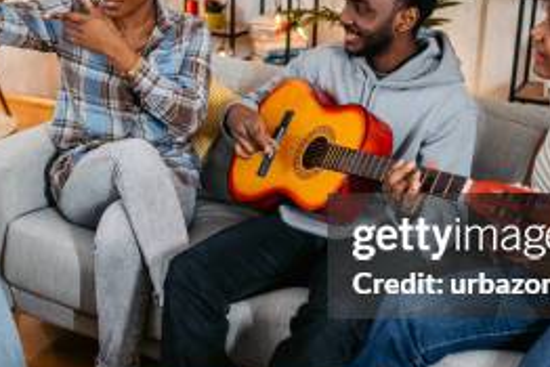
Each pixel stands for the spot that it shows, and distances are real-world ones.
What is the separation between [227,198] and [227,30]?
181cm

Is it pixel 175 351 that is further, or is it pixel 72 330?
pixel 72 330

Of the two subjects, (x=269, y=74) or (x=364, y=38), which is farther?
(x=269, y=74)

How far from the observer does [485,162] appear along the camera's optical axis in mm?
2057

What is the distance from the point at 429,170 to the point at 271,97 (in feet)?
1.64

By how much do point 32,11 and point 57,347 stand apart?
2.93 ft

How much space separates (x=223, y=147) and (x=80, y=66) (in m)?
0.42

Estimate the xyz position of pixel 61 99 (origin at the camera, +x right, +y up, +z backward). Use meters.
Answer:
(-0.54, 0.21, -2.08)

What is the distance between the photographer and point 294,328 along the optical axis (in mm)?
1745

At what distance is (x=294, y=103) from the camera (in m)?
2.00

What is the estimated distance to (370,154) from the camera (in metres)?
1.83

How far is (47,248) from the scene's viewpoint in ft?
6.46

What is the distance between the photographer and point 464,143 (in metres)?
1.86

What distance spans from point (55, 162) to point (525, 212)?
1.13 m

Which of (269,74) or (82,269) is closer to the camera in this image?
(82,269)

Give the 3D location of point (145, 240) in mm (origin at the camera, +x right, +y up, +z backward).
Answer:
(-281, -122, -1810)

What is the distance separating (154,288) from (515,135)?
3.01 ft

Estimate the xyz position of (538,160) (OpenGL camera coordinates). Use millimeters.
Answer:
(511, 48, -1671)

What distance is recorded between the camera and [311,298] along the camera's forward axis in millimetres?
1754

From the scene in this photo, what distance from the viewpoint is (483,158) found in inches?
81.1

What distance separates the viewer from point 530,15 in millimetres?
3259
